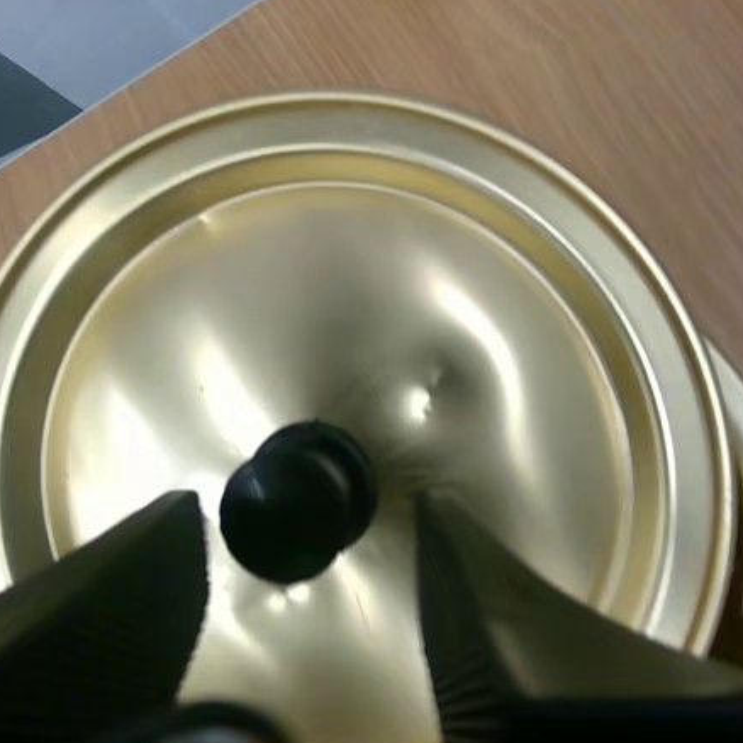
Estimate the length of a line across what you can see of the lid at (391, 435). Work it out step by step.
Actual span ~ 16.7 cm
Edges: (5, 264), (725, 584)
Span in pixels = sqrt((725 - 5)**2 + (584 - 264)**2) = 788 px
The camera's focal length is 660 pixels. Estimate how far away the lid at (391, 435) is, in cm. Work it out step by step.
Depth = focal length * actual span / span in pixels = 660 * 16.7 / 788 = 14.0 cm
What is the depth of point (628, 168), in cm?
21.8
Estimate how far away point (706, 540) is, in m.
0.13
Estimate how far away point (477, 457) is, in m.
0.15
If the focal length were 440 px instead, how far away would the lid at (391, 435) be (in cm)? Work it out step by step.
Depth = focal length * actual span / span in pixels = 440 * 16.7 / 788 = 9.3 cm
